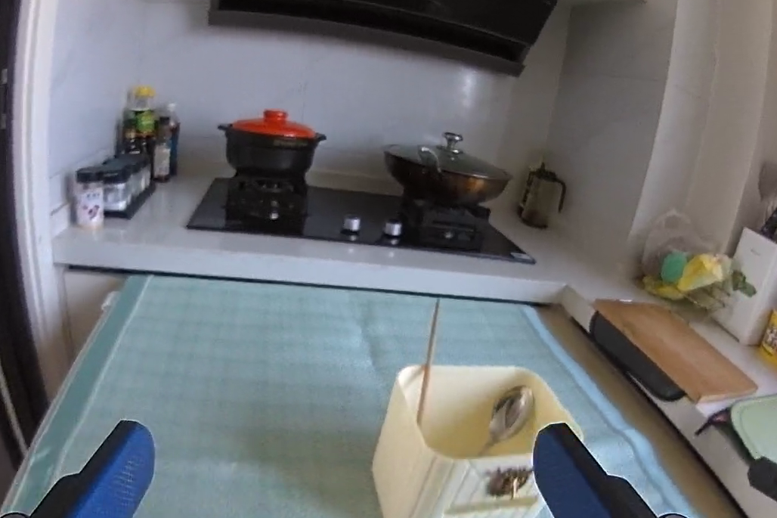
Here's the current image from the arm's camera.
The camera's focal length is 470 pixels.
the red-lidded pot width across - 0.199 metres
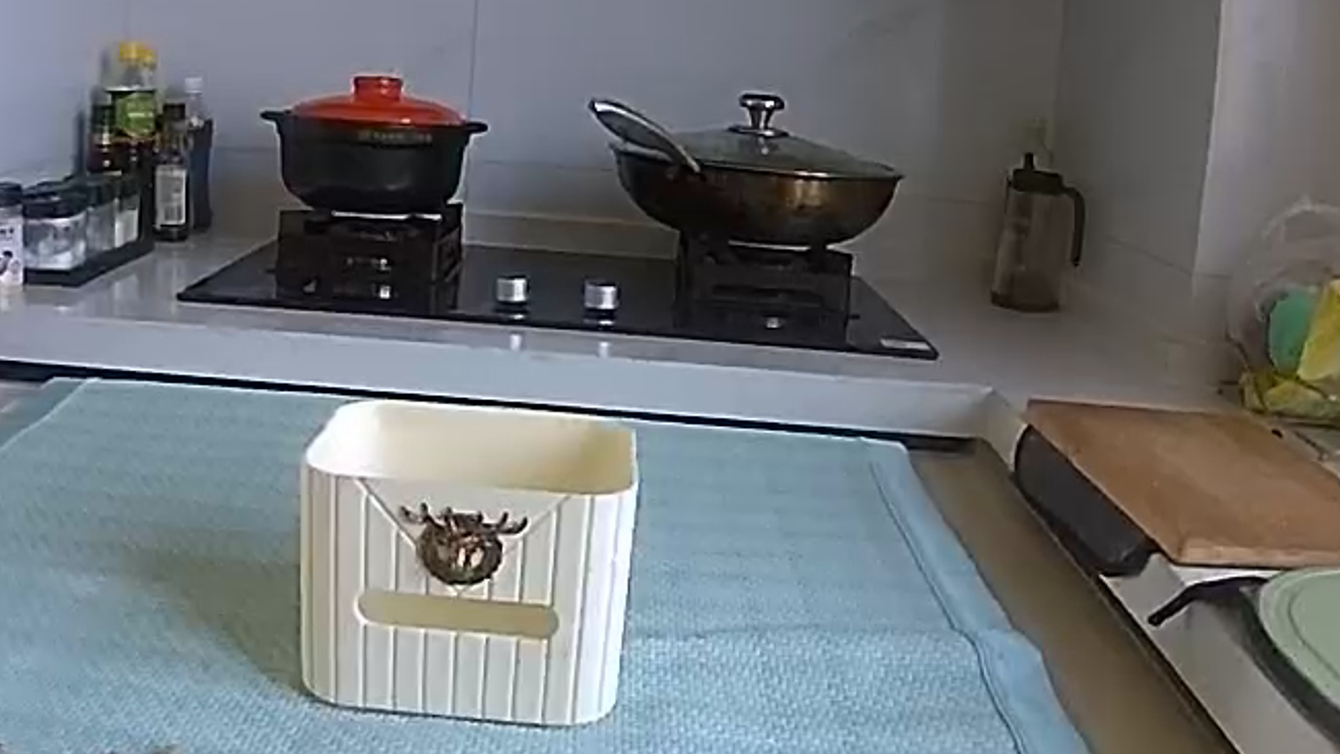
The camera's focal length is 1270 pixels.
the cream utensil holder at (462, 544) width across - 0.156 metres
